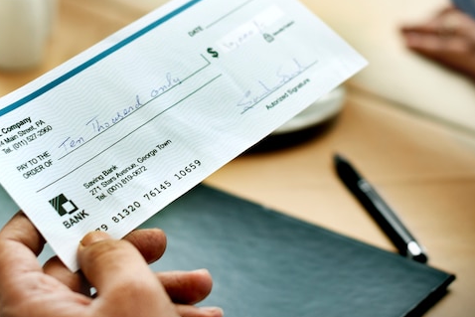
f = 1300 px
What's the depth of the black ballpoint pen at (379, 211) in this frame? Estimated at 961 millimeters.
